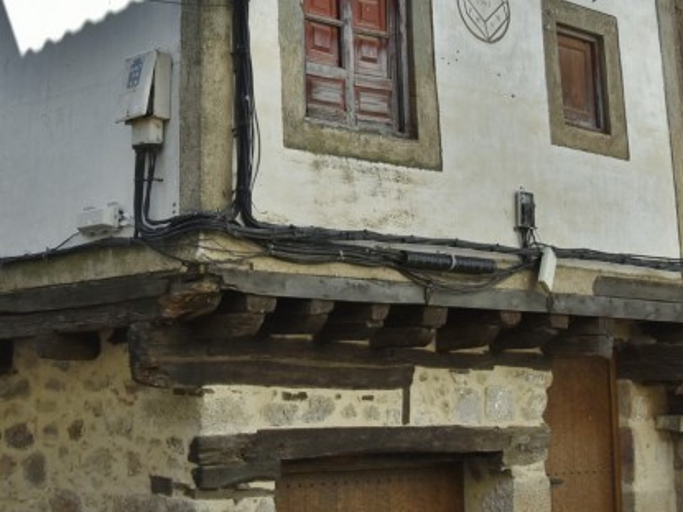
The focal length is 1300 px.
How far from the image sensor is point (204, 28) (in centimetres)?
747

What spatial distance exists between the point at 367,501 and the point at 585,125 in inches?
130

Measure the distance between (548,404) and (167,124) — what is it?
160 inches

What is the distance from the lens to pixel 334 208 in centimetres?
787

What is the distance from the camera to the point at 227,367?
7.58m

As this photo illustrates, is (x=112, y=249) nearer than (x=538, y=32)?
Yes

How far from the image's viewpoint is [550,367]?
977cm

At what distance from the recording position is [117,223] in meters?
7.68

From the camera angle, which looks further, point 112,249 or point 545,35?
point 545,35

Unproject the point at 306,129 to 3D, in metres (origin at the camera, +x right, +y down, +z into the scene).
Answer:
(-0.21, -0.77, 7.83)

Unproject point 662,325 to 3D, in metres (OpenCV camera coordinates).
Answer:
(2.51, 0.53, 10.35)

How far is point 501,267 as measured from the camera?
8.73 meters

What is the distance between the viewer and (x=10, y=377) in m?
8.92

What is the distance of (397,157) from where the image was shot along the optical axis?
8263mm

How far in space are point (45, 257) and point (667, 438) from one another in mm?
5371

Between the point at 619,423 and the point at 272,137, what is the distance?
4325 millimetres

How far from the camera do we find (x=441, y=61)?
870 cm

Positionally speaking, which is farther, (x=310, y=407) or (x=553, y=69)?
(x=553, y=69)

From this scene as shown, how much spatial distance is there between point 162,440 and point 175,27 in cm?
242

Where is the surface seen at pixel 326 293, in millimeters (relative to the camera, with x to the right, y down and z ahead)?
(-89, 217, 7624)

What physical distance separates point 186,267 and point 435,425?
246cm
